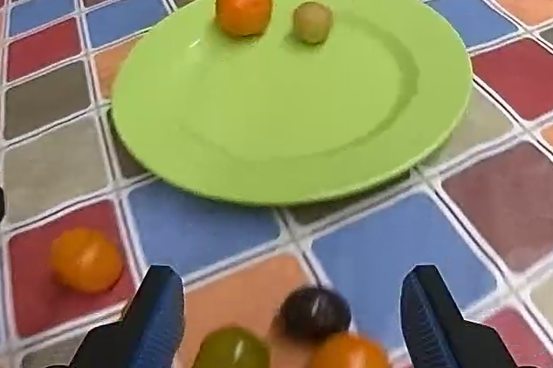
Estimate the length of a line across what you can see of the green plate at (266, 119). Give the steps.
Actual span ≈ 21.2 cm
Edge pixels: (113, 90), (470, 90)
Apparent span = 470 - 113 = 357 px
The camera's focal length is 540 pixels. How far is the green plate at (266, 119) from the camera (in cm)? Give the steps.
Depth = focal length × actual span / apparent span = 540 × 21.2 / 357 = 32.1 cm
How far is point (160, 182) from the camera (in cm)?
28.8
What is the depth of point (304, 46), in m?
0.359
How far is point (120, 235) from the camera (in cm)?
26.4
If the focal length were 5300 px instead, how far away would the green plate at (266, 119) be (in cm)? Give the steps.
Depth = focal length × actual span / apparent span = 5300 × 21.2 / 357 = 314.7 cm
